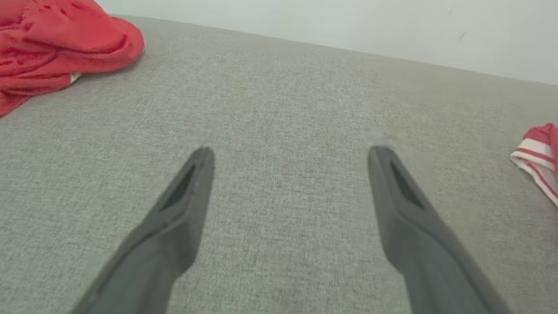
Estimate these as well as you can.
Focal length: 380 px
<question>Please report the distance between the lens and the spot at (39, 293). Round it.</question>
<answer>18 cm</answer>
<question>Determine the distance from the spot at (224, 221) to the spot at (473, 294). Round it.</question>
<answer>16 cm</answer>
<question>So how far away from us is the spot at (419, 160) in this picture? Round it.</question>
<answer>27 cm</answer>
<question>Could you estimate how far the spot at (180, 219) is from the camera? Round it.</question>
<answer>8 cm</answer>
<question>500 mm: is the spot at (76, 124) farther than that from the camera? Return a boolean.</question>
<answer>false</answer>
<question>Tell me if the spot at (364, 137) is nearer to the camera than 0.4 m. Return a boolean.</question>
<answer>true</answer>
